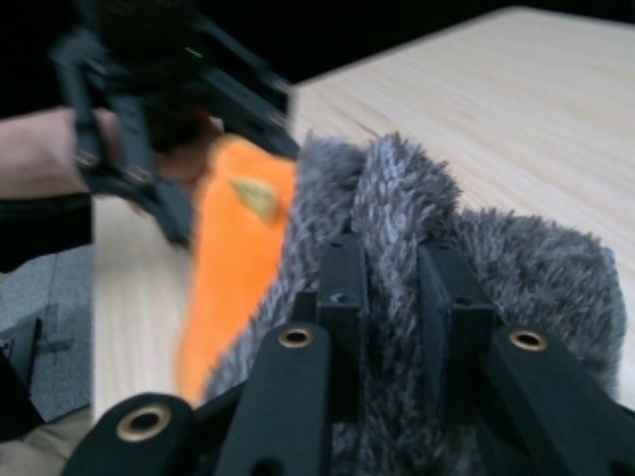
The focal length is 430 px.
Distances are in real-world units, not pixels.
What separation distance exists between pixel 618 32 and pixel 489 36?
0.14 meters

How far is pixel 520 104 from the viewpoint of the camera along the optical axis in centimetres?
39.0

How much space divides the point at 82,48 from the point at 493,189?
259 millimetres

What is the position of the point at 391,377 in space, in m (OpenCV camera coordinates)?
(0.014, 0.026, 0.081)

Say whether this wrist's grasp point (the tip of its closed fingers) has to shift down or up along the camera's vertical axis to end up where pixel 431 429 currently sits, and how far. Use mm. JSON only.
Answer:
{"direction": "down", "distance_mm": 29}

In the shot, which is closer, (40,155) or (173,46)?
(173,46)

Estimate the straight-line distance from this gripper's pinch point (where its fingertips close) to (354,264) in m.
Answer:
0.03

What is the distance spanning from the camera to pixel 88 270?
1530mm

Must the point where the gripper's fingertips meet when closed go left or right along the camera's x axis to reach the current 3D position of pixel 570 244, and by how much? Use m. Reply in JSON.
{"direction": "right", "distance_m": 0.044}

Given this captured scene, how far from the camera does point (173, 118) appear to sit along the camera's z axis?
219mm

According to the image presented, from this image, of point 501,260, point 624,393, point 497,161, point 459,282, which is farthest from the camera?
point 497,161

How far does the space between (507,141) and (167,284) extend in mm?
286

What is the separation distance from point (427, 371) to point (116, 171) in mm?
153

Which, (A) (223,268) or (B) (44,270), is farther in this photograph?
(B) (44,270)

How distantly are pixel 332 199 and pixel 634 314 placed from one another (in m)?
0.19

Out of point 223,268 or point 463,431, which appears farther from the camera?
point 223,268

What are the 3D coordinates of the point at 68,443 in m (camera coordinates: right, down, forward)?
(-0.184, 0.152, 0.329)

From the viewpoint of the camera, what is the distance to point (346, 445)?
79 millimetres

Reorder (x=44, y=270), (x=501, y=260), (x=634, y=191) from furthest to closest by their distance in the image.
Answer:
(x=44, y=270) > (x=634, y=191) > (x=501, y=260)

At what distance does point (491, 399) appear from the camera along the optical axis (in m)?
0.07

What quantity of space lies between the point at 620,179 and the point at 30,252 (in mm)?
1455

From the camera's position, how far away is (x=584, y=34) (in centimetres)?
47.8

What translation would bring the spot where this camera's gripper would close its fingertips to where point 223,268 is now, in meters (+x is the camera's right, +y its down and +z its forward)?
(-0.042, 0.002, 0.011)

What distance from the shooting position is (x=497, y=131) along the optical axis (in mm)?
361

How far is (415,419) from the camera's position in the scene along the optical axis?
0.08 metres

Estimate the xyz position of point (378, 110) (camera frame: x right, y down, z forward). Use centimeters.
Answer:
(6.3, -13.3, 44.6)

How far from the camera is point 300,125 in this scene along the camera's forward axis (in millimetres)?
460
